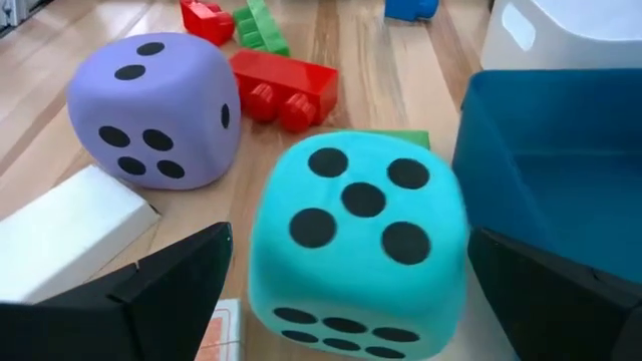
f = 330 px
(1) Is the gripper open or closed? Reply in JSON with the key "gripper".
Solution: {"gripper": "open"}
(2) Along the camera's depth axis, how much farther is the spot at (167,22) than the spot at (134,89)? (Unit: metres)
Solution: 0.223
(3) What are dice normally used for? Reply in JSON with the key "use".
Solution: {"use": "rolling random numbers in games"}
(4) Compare the depth of the spot at (530,133) and the spot at (357,295); which is closer to the camera?
Solution: spot at (357,295)
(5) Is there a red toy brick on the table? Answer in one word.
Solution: Yes
(6) In this image, which is closer: the spot at (245,254) or the spot at (539,219)?
Solution: spot at (539,219)
(7) Report the depth value at the die at pixel (357,236). (Unit: metres)
Solution: 0.116
